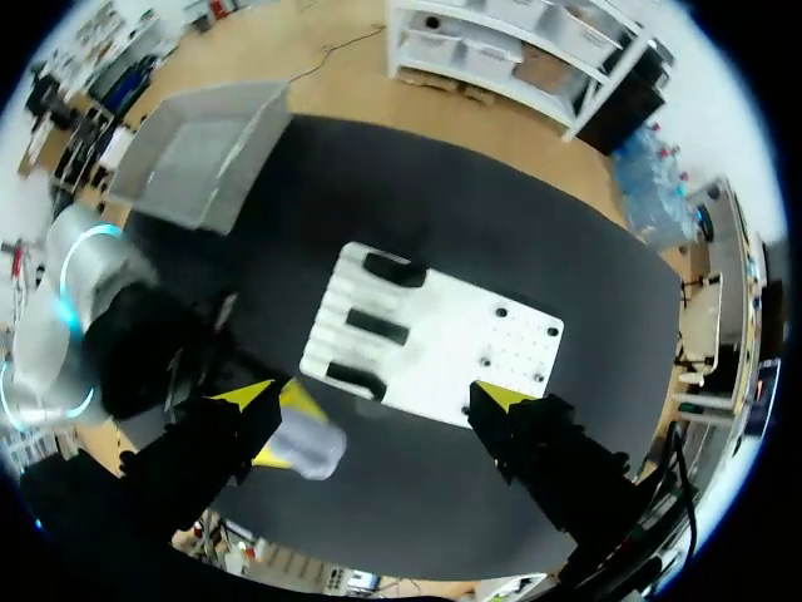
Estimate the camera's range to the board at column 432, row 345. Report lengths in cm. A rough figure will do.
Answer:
29
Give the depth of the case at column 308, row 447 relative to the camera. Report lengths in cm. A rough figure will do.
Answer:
13
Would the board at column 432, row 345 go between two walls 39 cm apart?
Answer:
Yes.
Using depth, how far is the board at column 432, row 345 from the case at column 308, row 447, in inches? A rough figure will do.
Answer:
7
